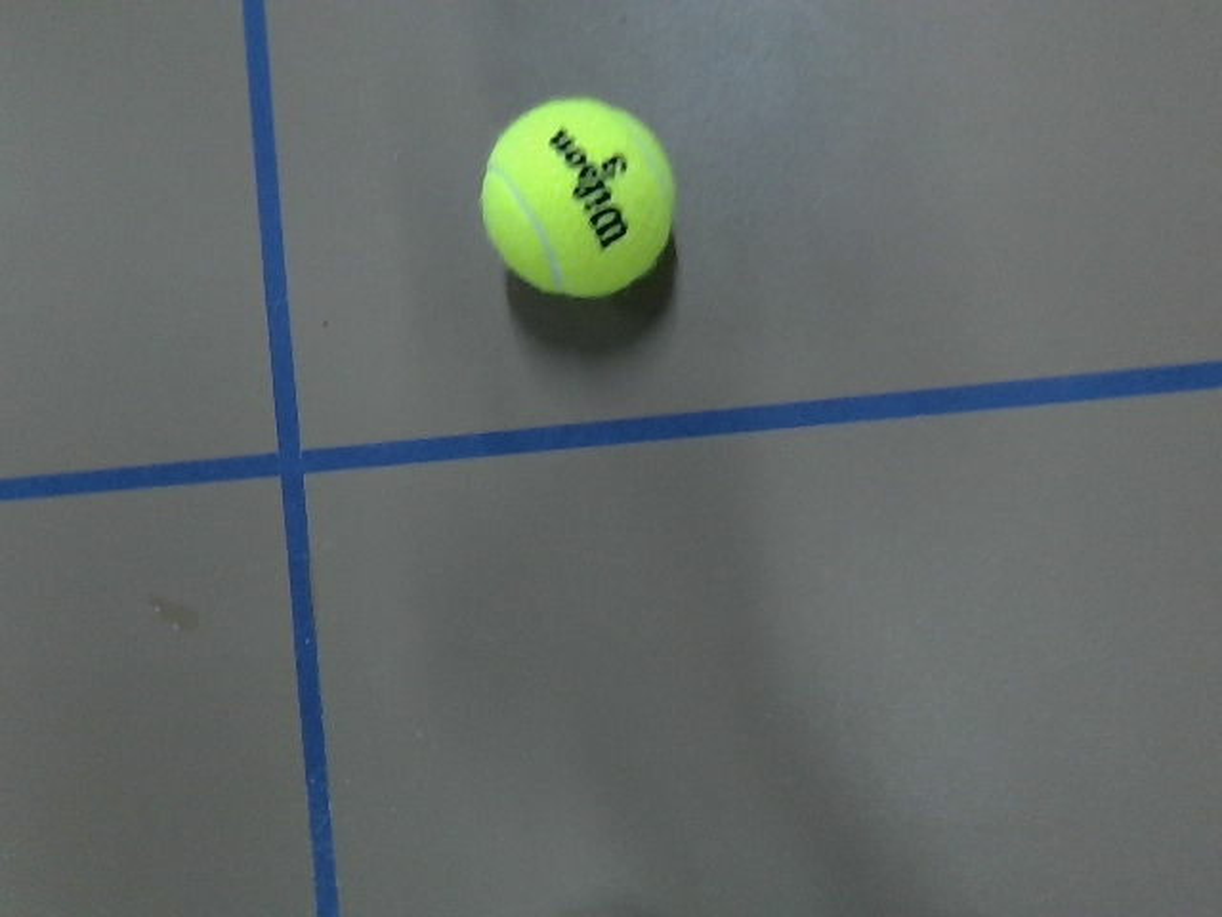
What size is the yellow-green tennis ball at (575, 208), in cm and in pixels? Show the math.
True size ~ 6.9 cm
Edge pixels: (564, 292), (591, 100)
Size in the image = sqrt((591 - 564)**2 + (292 - 100)**2) = 194 px
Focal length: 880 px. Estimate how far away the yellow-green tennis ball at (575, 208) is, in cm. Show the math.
Distance from the camera = focal length * true size / size in the image = 880 * 6.9 / 194 = 31.3 cm
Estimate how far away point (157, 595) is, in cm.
39.1
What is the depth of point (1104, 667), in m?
0.34
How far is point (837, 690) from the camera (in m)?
0.36
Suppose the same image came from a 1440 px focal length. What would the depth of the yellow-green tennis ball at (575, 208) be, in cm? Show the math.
Distance from the camera = focal length * true size / size in the image = 1440 * 6.9 / 194 = 51.2 cm
